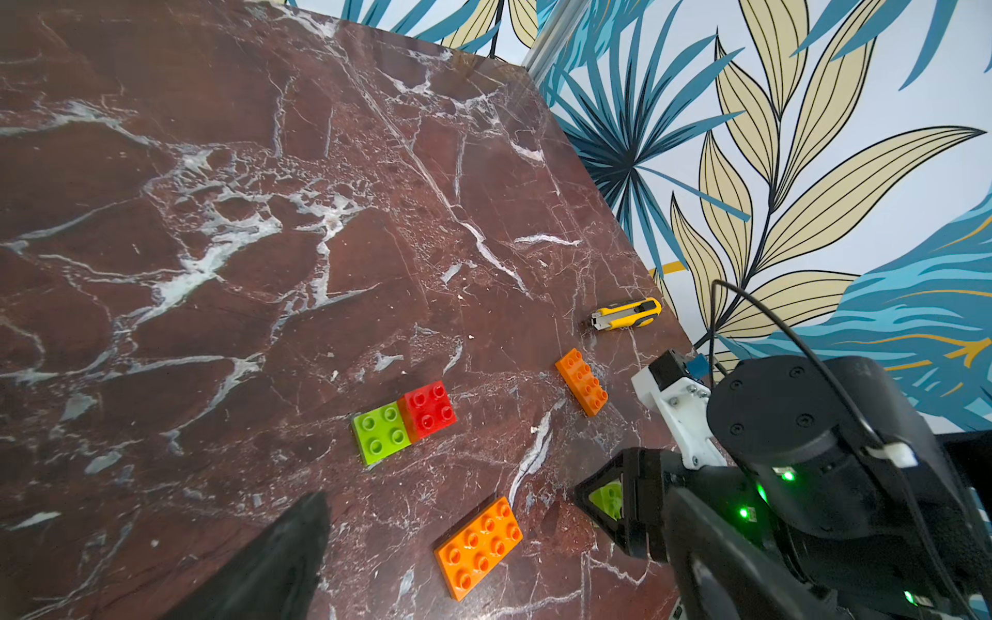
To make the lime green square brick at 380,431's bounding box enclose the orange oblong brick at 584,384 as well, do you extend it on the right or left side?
right
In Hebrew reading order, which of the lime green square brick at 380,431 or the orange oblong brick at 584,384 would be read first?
the orange oblong brick
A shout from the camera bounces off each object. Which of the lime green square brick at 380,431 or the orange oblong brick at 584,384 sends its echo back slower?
the orange oblong brick
